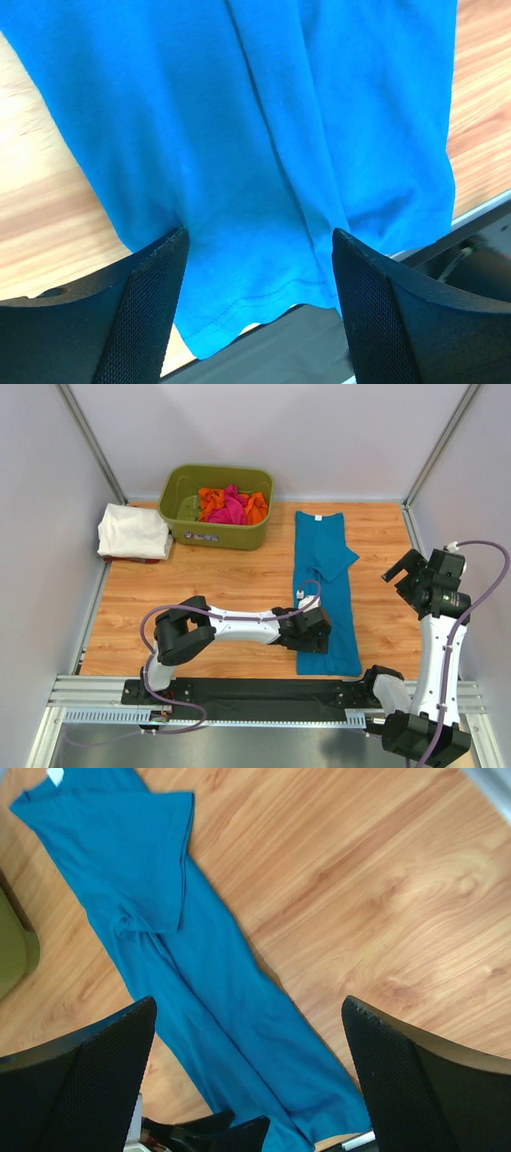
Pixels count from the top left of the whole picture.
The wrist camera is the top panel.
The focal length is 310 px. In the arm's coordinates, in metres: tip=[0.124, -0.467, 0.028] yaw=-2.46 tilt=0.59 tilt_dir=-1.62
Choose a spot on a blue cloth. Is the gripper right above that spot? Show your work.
Blue cloth: at (264, 135)
Going straight down, the gripper lands at: (249, 226)
Gap right in the picture ≈ 0.007 m
Gap up in the picture ≈ 0.046 m
Picture right, in the arm's axes = (cos(yaw), sin(yaw)) = (cos(-2.46), sin(-2.46)) = (-0.777, -0.630)
Picture up, in the arm's axes = (-sin(yaw), cos(yaw)) = (0.630, -0.777)
Move = gap right × picture right + gap up × picture up = 0.007 × (-0.777, -0.630) + 0.046 × (0.630, -0.777) = (0.024, -0.040) m
Goal = tip + move = (0.124, -0.467) + (0.024, -0.040) = (0.148, -0.507) m
Distance to move = √(0.024² + (-0.040)²) = 0.047 m
Lined up (within 0.02 m)? 0.047 ≥ 0.02, so no
